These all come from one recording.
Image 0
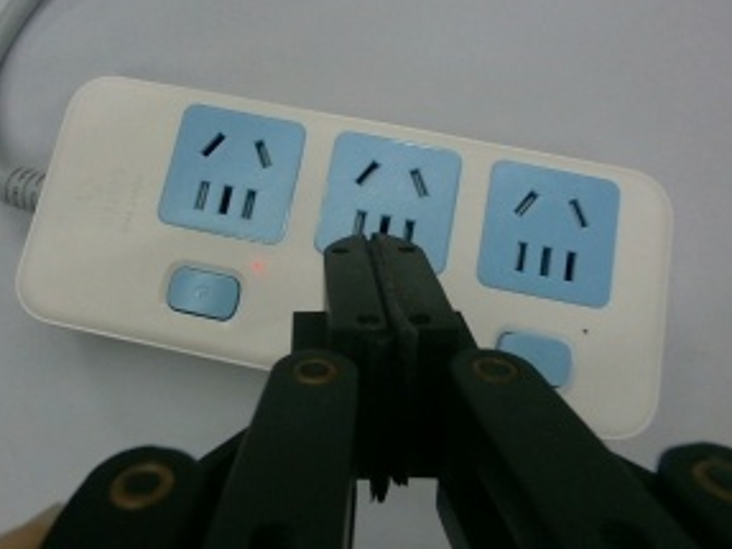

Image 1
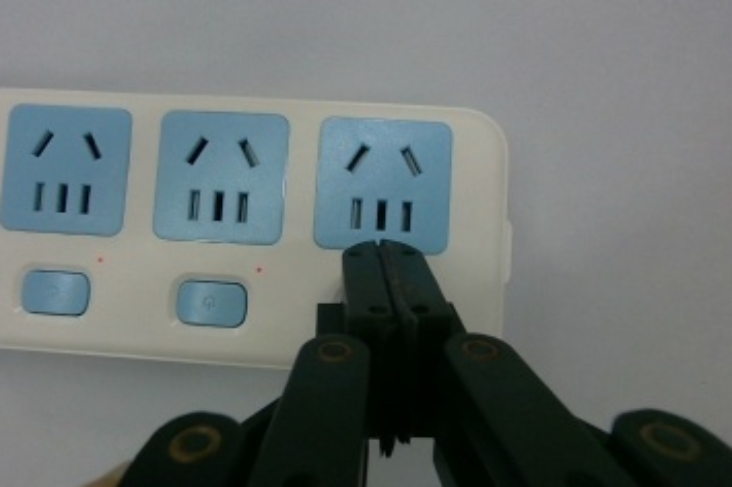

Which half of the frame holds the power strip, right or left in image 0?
left
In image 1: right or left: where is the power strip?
left
